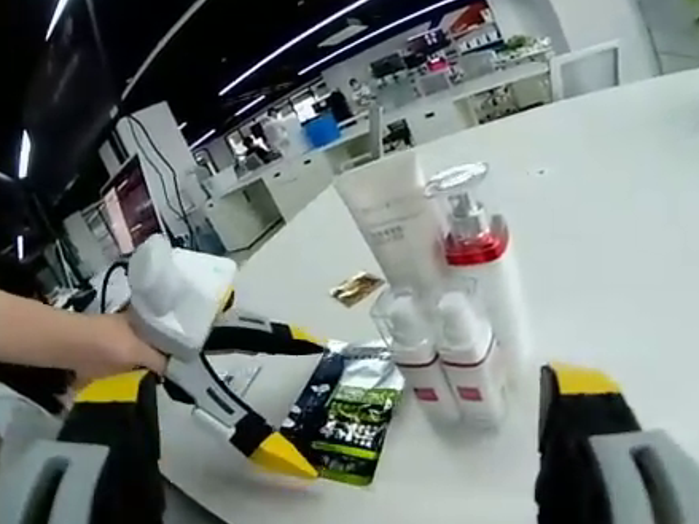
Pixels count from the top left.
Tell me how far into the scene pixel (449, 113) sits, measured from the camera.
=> 2.16 m
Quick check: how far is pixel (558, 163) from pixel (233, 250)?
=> 3.85 m
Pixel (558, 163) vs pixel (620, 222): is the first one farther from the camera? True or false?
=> true
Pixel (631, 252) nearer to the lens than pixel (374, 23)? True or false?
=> true
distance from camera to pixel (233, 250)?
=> 3.91 m
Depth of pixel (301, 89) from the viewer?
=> 5.05 m
